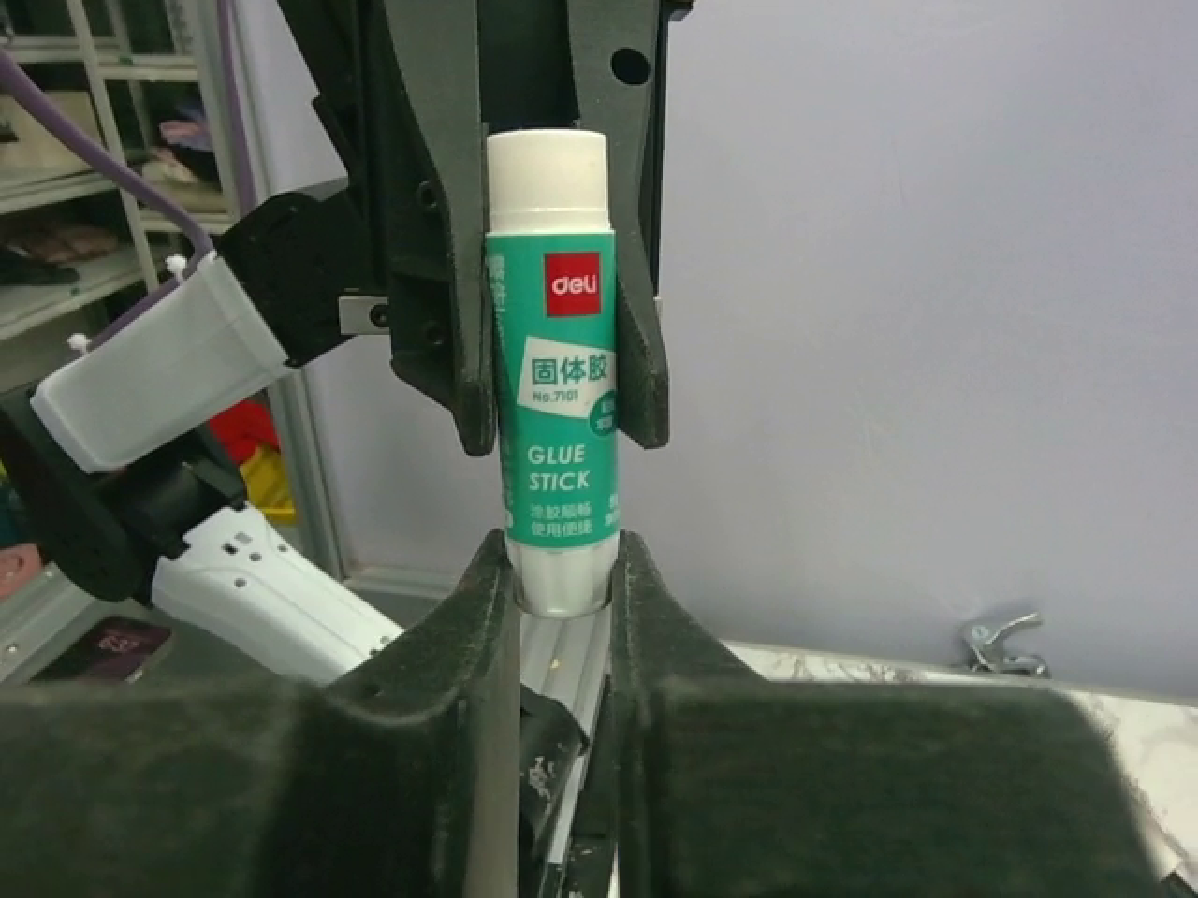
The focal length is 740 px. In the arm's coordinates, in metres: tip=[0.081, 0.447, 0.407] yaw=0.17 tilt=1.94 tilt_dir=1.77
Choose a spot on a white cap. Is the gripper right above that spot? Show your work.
White cap: pixel (547, 173)
Spot straight below the gripper: (575, 550)
Offset right in the picture: about -0.005 m
Offset up in the picture: about -0.014 m (measured in the arm's xy plane; from this camera angle, the point appears above the landing spot)
Picture right, in the arm's axes = (cos(yaw), sin(yaw)) = (cos(0.17), sin(0.17)) = (0.986, 0.169)
Picture up, in the arm's axes = (-sin(yaw), cos(yaw)) = (-0.169, 0.986)
Move = offset right * picture right + offset up * picture up = -0.005 * (0.986, 0.169) + (-0.014) * (-0.169, 0.986) = (-0.003, -0.015) m
Goal = tip + move = (0.081, 0.447) + (-0.003, -0.015) = (0.078, 0.432) m
Distance to move = sqrt((-0.003)^2 + (-0.015)^2) = 0.015 m
Lined up (within 0.02 m)? 0.015 < 0.02, so yes
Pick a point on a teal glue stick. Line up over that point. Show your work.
Teal glue stick: pixel (551, 242)
Spot straight below the gripper: (575, 550)
Offset right in the picture: about -0.005 m
Offset up in the picture: about -0.018 m (measured in the arm's xy plane; from this camera angle, the point appears above the landing spot)
Picture right, in the arm's axes = (cos(yaw), sin(yaw)) = (cos(0.17), sin(0.17)) = (0.986, 0.169)
Picture up, in the arm's axes = (-sin(yaw), cos(yaw)) = (-0.169, 0.986)
Move = offset right * picture right + offset up * picture up = -0.005 * (0.986, 0.169) + (-0.018) * (-0.169, 0.986) = (-0.002, -0.019) m
Goal = tip + move = (0.081, 0.447) + (-0.002, -0.019) = (0.079, 0.428) m
Distance to move = sqrt((-0.002)^2 + (-0.019)^2) = 0.019 m
Already lined up (within 0.02 m)? 0.019 < 0.02, so yes
